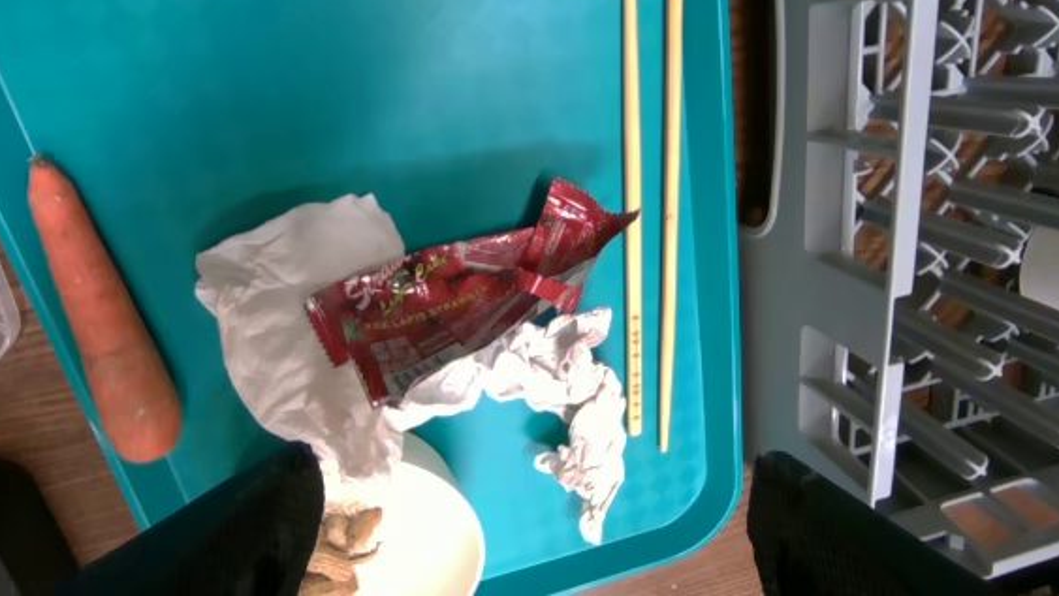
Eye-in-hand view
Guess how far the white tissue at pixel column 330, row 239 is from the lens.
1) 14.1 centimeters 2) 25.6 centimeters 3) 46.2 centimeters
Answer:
2
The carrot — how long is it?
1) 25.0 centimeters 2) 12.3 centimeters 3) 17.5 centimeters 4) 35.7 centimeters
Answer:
2
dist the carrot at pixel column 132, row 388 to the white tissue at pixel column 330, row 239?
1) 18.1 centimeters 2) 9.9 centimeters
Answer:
2
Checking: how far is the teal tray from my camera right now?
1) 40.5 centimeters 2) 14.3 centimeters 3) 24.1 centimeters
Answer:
3
